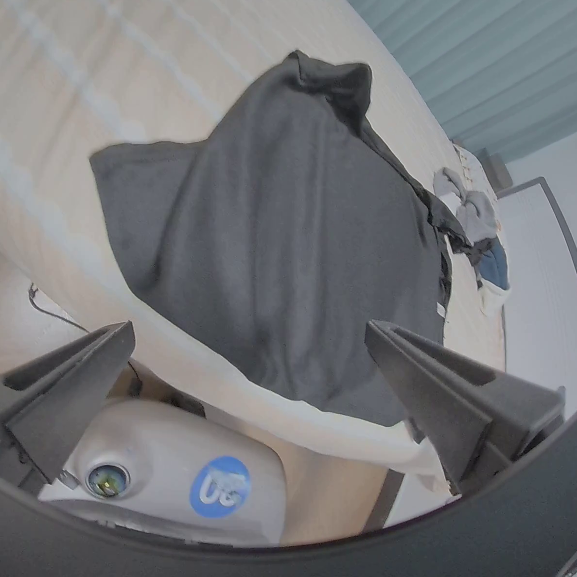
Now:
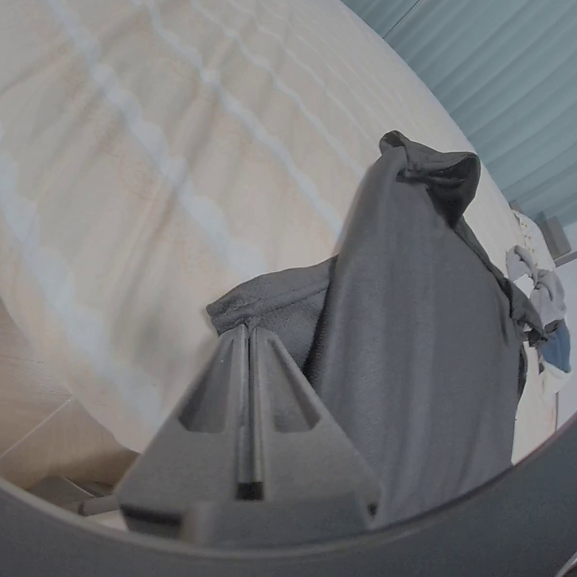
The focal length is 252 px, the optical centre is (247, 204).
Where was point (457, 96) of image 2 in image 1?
[401, 34]
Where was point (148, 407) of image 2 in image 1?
[59, 230]
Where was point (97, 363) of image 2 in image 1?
[25, 202]
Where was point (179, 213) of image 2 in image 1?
[82, 103]
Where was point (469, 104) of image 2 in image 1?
[413, 43]
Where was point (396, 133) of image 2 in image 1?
[297, 51]
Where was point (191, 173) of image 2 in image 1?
[92, 78]
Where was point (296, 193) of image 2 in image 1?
[181, 90]
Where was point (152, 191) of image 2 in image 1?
[63, 91]
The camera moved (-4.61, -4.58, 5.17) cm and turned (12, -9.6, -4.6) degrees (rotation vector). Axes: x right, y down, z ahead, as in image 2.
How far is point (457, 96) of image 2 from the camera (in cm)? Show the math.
Match in image 1: (401, 34)
Lens distortion: too large to triangulate
Depth ≈ 111.4 cm
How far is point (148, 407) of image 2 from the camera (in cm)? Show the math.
Match in image 1: (59, 230)
Lens distortion: too large to triangulate
Depth ≈ 7.8 cm
